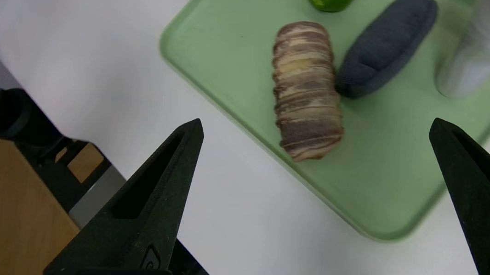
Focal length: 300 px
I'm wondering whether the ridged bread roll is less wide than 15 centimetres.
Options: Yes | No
Yes
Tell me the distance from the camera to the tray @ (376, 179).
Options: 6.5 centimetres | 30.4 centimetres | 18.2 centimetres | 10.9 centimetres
30.4 centimetres
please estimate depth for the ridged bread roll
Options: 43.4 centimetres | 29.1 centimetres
29.1 centimetres
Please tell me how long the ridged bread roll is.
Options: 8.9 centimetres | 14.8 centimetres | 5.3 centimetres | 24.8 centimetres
14.8 centimetres
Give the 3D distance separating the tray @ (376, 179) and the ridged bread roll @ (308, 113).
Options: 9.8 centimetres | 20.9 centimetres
9.8 centimetres
